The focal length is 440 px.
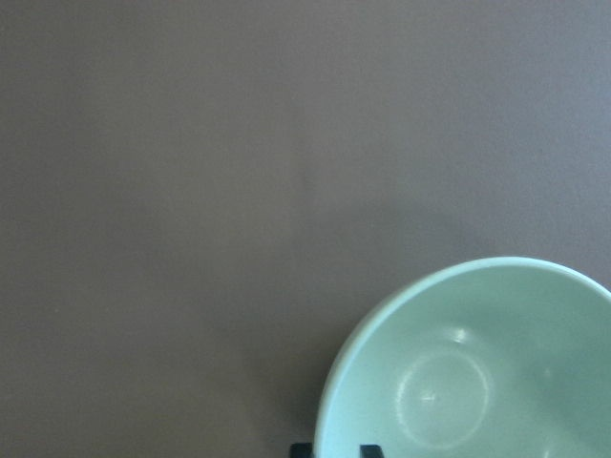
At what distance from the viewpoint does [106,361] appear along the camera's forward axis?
7.65 inches

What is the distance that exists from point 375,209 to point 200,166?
82 mm

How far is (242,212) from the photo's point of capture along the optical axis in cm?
20.0

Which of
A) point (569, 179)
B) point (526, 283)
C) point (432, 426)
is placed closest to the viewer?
point (526, 283)

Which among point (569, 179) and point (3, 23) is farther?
point (569, 179)

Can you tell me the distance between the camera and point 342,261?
8.11 inches

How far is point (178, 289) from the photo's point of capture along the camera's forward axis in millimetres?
197

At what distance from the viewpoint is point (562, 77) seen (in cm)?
21.8

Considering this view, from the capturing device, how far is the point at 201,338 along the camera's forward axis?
0.199 m

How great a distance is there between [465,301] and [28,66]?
21.0 cm

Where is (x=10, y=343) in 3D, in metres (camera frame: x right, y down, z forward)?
(-0.127, 0.048, 0.189)

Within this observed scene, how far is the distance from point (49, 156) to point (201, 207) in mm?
68

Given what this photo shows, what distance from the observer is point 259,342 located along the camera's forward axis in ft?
0.662

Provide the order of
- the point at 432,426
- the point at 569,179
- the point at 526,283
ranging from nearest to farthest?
1. the point at 526,283
2. the point at 432,426
3. the point at 569,179

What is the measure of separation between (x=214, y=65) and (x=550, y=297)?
17.2cm

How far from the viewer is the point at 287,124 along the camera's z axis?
20.2cm

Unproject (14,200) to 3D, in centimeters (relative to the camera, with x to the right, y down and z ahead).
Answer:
(-12.4, -1.3, 18.9)

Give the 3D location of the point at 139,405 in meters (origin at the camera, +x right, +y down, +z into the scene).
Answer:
(-0.073, 0.077, 0.196)

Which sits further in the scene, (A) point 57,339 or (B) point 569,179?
(B) point 569,179

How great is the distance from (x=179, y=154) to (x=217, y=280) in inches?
2.30

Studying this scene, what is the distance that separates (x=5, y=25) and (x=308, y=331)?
0.187 meters

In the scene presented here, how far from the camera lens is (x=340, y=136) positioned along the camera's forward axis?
0.205 meters

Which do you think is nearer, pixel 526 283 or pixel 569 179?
pixel 526 283
